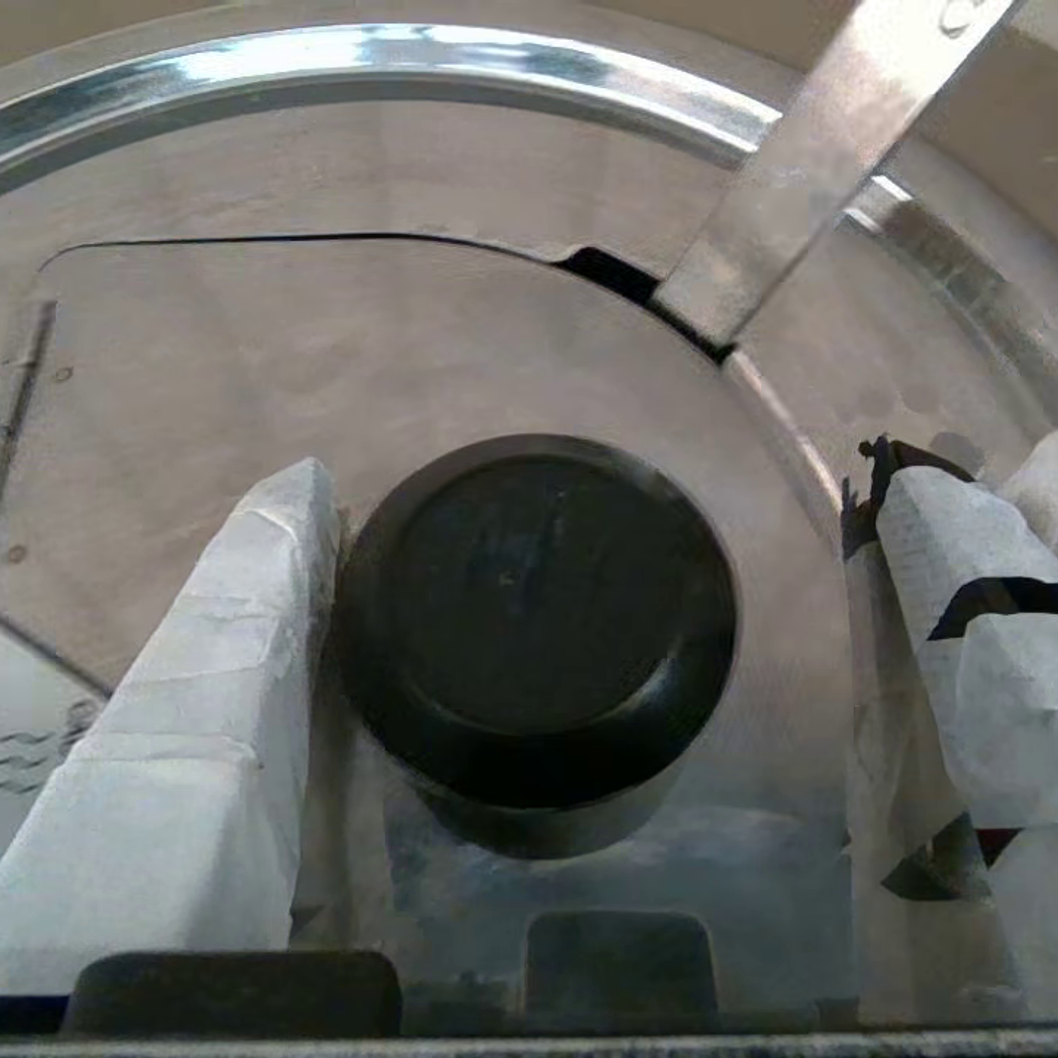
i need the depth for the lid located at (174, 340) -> about 15.7 centimetres
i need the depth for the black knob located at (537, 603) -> about 10.3 centimetres
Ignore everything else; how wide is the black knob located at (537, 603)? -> about 4.4 centimetres
